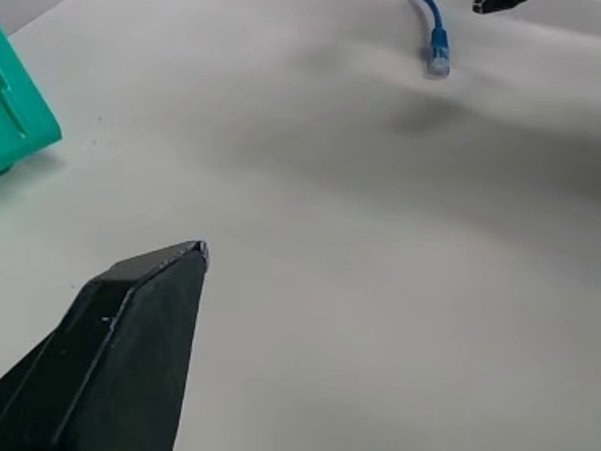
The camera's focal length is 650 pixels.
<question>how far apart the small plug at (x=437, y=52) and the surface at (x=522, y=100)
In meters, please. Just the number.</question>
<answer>0.059</answer>
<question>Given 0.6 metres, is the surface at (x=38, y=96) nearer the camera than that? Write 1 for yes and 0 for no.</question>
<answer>1</answer>
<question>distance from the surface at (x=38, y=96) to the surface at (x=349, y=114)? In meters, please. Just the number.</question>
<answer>0.145</answer>
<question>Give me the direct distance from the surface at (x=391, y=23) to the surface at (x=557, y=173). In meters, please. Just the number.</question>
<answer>0.166</answer>
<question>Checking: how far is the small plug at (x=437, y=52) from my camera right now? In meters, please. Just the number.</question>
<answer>0.374</answer>
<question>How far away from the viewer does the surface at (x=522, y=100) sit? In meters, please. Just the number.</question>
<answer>0.350</answer>
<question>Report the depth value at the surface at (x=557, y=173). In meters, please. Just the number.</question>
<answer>0.299</answer>
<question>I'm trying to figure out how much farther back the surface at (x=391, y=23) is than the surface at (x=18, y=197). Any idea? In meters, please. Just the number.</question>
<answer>0.129</answer>
